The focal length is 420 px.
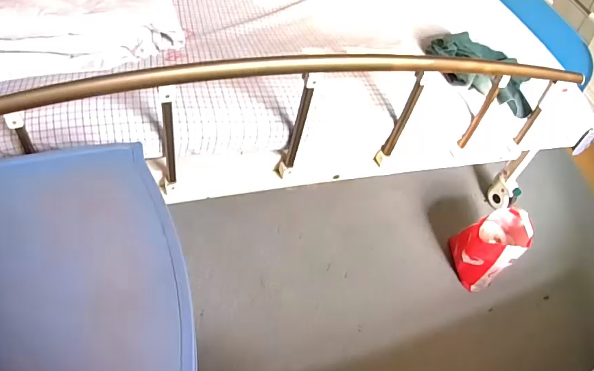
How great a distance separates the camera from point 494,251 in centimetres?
122.1

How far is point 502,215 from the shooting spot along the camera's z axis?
53.40 inches

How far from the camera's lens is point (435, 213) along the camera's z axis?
1480 mm

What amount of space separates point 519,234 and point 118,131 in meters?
1.228

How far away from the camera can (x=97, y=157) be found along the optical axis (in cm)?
53.1

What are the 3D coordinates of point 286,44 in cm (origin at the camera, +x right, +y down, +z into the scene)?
(-1.2, -35.9, 104.5)

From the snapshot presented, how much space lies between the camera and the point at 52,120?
0.668 m

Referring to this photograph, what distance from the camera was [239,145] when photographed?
83.0 centimetres

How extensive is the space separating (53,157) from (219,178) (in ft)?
1.336

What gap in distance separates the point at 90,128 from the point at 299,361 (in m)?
0.811

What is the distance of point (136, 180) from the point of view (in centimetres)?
52.6

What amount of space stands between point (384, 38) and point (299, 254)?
27.11 inches

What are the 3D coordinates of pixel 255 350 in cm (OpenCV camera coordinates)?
(-9.9, 45.1, 109.5)

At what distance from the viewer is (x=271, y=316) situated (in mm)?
1159

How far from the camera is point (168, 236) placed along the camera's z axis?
1.610 ft

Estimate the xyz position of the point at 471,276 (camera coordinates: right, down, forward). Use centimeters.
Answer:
(60.6, 27.8, 131.9)
